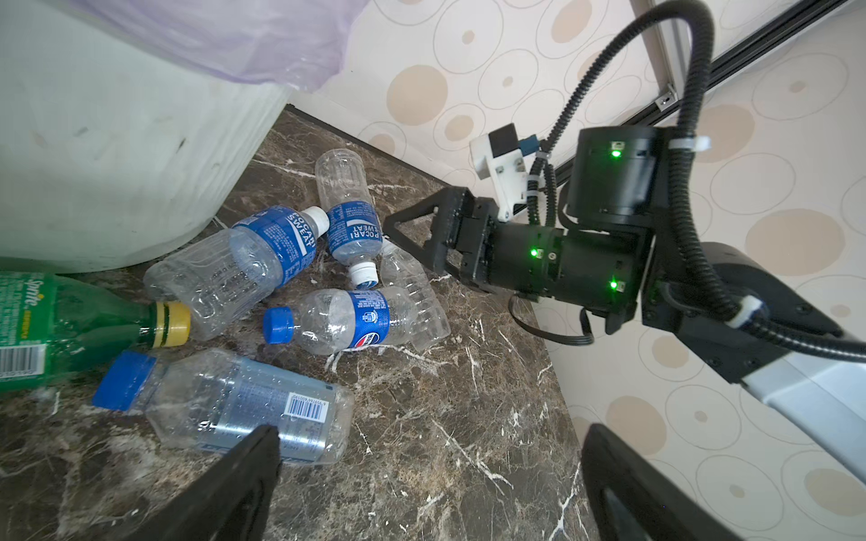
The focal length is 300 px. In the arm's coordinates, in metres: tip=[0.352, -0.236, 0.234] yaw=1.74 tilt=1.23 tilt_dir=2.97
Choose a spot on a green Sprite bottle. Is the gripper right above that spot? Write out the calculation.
Green Sprite bottle: pixel (70, 323)
Where the gripper would land: (216, 482)
Error right in the image ≈ -0.110 m
Error up in the image ≈ 0.064 m
Image right, in the arm's axes = (cos(yaw), sin(yaw)) = (cos(1.74), sin(1.74)) = (-0.168, 0.986)
Image up, in the arm's axes = (-sin(yaw), cos(yaw)) = (-0.986, -0.168)
Move = error right × image right + error up × image up = -0.110 × (-0.168, 0.986) + 0.064 × (-0.986, -0.168) = (-0.045, -0.119) m
New position = tip + move = (0.352, -0.236) + (-0.045, -0.119) = (0.307, -0.355) m
Distance to move = √((-0.045)² + (-0.119)²) = 0.127 m
Lined up (within 0.02 m)? 0.127 ≥ 0.02, so no
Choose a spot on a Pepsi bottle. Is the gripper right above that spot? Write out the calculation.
Pepsi bottle: pixel (346, 323)
Where the gripper would land: (216, 482)
Error right in the image ≈ 0.055 m
Error up in the image ≈ 0.120 m
Image right, in the arm's axes = (cos(yaw), sin(yaw)) = (cos(1.74), sin(1.74)) = (-0.168, 0.986)
Image up, in the arm's axes = (-sin(yaw), cos(yaw)) = (-0.986, -0.168)
Move = error right × image right + error up × image up = 0.055 × (-0.168, 0.986) + 0.120 × (-0.986, -0.168) = (-0.128, 0.034) m
New position = tip + move = (0.352, -0.236) + (-0.128, 0.034) = (0.224, -0.202) m
Distance to move = √((-0.128)² + 0.034²) = 0.132 m
Lined up (within 0.02 m)? 0.132 ≥ 0.02, so no
